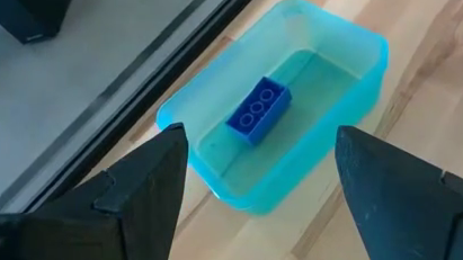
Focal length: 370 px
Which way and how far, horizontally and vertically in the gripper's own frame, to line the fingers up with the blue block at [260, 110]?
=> You'd move 1.9cm to the right and 9.4cm down.
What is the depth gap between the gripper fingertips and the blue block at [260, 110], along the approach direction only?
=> Something like 22.0cm.
